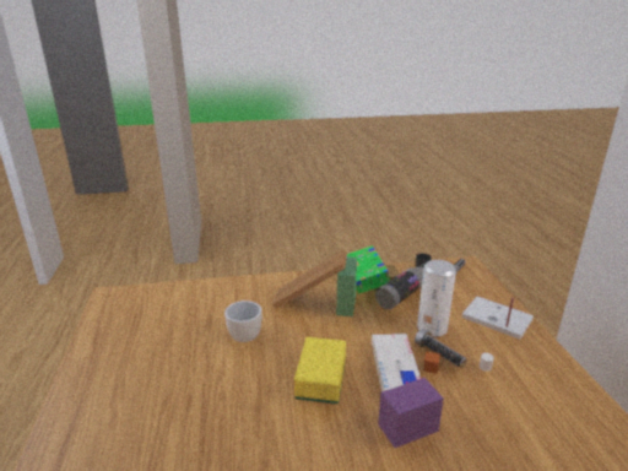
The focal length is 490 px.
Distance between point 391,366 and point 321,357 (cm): 11.3
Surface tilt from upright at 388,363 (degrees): 90
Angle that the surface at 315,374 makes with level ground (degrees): 1
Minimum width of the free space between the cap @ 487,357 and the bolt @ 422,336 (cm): 2.4
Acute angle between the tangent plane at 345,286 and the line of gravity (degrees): 0
